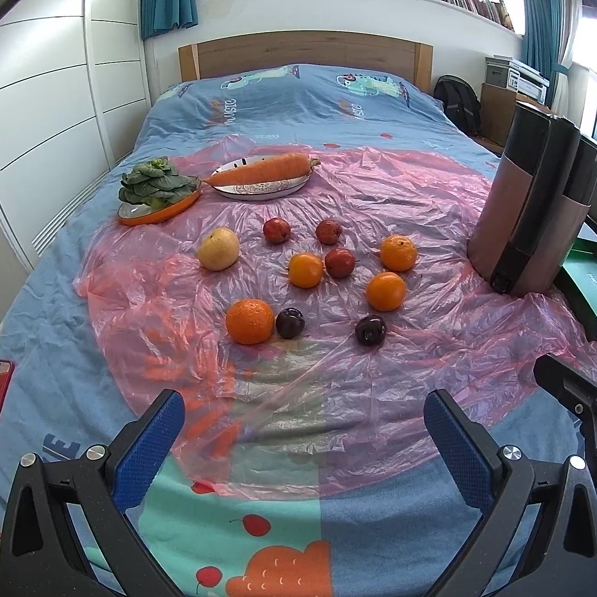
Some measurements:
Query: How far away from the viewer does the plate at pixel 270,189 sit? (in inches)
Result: 17.7 inches
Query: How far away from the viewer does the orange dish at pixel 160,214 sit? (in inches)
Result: 16.0 inches
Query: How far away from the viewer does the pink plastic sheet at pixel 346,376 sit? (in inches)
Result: 9.0 inches
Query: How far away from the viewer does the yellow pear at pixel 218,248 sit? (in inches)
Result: 12.0 inches
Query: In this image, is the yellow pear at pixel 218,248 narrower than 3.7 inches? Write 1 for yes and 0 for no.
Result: 1
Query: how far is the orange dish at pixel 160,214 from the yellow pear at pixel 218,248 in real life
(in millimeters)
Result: 193 millimeters
